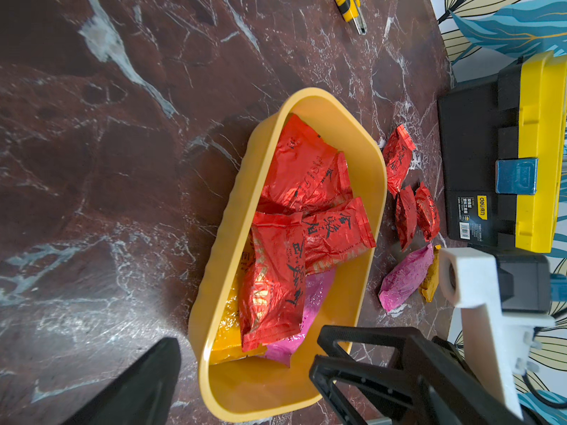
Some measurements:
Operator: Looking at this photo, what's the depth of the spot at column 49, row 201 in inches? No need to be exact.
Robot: Looks like 6 inches.
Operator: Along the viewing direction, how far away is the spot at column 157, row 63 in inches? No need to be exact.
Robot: Estimated at 7 inches.
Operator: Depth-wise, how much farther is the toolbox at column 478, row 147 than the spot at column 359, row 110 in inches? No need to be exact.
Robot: Estimated 5 inches.
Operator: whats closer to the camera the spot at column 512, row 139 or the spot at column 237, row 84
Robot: The spot at column 237, row 84 is in front.
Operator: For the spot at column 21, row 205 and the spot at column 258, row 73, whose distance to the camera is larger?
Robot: It's the spot at column 258, row 73.
